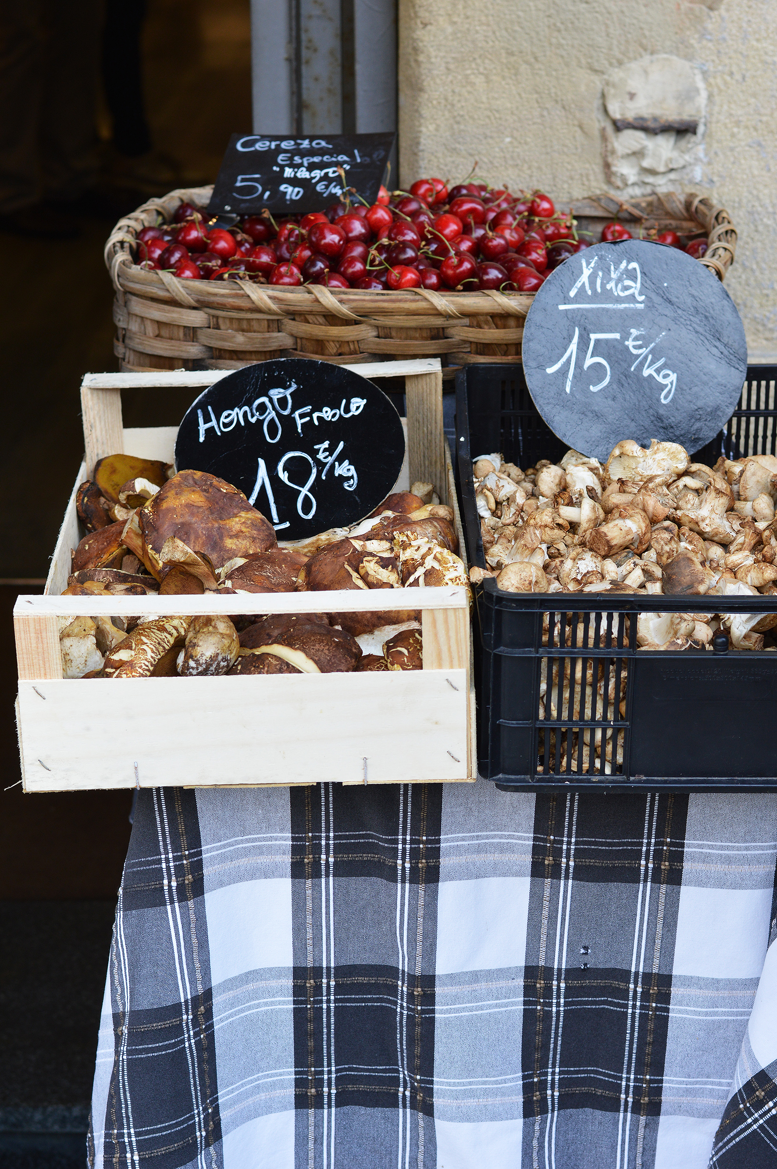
| the wooden slat crate at pixel (245, 706)_width (m) | 0.266 |
| larger by longest dimension, the wicker basket vs the pale wood plank at pixel (245, 603) | wicker basket |
| the wicker basket or the wooden slat crate at pixel (245, 706) farther away | wicker basket |
| the pale wood plank at pixel (245, 603) depth value (m) | 0.896 |
| the mushroom cap at pixel (203, 519) longest dimension (m) | 0.091 |
